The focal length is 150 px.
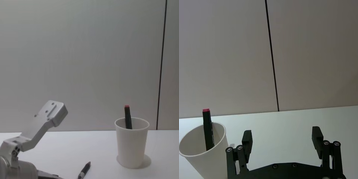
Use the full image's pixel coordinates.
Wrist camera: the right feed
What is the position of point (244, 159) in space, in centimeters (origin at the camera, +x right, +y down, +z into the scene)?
(-2.3, 6.5, 13.8)

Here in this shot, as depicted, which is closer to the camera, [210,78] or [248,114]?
[210,78]

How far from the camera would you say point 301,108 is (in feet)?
1.688

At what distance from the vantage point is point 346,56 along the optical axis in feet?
1.343

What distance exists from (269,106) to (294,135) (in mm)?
140

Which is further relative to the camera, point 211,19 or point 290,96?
point 290,96

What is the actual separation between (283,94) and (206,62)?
261mm

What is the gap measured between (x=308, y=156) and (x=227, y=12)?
1.382 feet

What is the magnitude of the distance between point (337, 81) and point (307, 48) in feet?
0.489

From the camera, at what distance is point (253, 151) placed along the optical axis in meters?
0.394

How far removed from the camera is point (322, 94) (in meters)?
0.480

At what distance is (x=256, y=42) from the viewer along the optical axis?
41.4 centimetres

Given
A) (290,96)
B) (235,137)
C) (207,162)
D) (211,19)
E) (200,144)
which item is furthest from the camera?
(290,96)

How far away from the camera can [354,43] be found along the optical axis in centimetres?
38.9

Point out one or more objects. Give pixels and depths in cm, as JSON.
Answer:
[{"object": "black marker", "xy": [207, 128], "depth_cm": 32.4}]

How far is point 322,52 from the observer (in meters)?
0.410

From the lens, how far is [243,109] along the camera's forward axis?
53.4 centimetres

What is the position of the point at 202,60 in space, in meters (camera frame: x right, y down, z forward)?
(-0.196, -0.088, 0.453)
